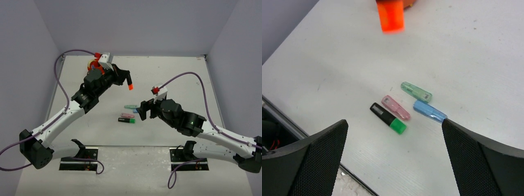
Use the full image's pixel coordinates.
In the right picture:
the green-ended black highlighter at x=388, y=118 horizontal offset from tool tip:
1.7 centimeters to the left
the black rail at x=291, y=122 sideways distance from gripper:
29.9 centimeters to the left
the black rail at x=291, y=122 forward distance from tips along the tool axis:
16.0 centimeters
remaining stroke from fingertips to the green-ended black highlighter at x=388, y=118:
13.3 centimeters
